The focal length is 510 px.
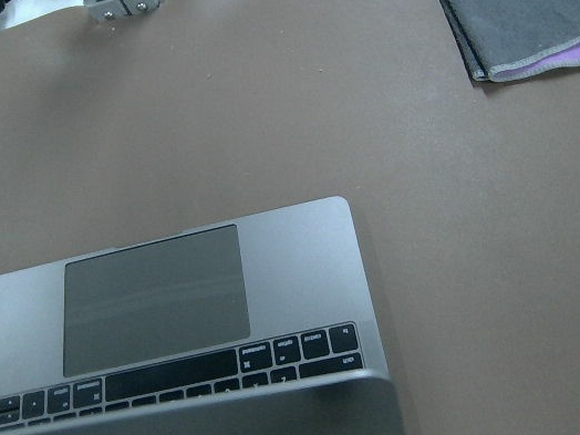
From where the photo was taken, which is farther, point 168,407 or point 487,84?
point 487,84

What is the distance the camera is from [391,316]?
34.3 cm

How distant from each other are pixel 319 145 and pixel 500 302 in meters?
0.175

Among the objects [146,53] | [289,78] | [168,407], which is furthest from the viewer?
[146,53]

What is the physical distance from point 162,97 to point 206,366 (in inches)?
9.29

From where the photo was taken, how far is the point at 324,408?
6.54 inches

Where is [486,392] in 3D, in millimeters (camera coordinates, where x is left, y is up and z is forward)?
(-121, -108, 315)

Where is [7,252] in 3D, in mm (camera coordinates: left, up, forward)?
(229, -29, 420)

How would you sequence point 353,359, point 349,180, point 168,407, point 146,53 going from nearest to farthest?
point 168,407, point 353,359, point 349,180, point 146,53

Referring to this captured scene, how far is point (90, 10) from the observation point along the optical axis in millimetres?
478

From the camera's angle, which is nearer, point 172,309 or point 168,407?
point 168,407

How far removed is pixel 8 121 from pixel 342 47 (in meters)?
0.311

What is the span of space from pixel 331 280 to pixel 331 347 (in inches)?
1.74

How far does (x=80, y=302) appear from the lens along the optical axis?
0.381 m

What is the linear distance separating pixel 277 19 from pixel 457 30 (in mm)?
158

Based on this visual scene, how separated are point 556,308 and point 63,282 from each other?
34.7cm

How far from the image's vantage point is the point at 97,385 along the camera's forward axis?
355mm

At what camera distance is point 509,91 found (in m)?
0.387

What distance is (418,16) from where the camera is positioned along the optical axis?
430 mm

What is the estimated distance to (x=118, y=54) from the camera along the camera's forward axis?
1.565 feet

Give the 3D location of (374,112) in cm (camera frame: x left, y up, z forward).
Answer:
(-6.7, 8.4, 40.4)

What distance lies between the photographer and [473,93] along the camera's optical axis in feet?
1.289

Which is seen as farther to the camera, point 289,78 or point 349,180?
point 289,78
